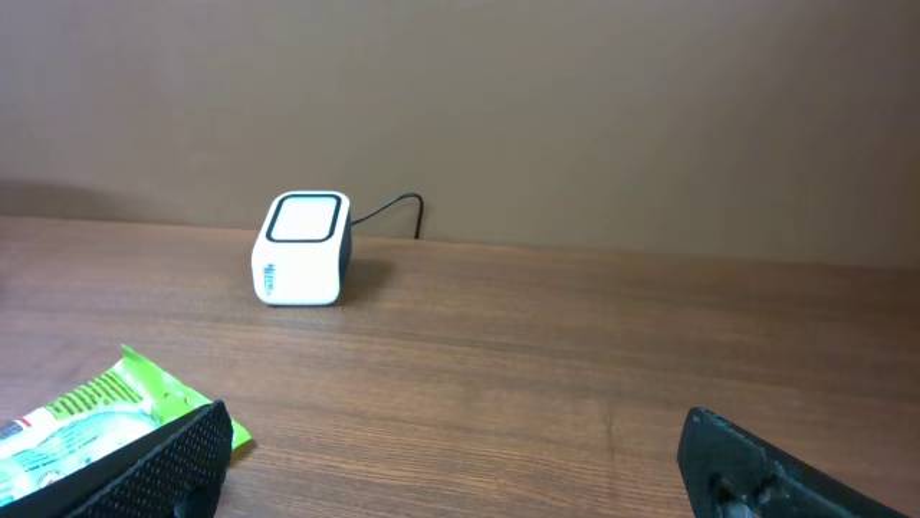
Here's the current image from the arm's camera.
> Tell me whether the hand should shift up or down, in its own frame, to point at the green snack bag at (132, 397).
Down
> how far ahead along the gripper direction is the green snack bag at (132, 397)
191 mm
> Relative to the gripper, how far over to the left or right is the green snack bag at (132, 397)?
Left 237 mm
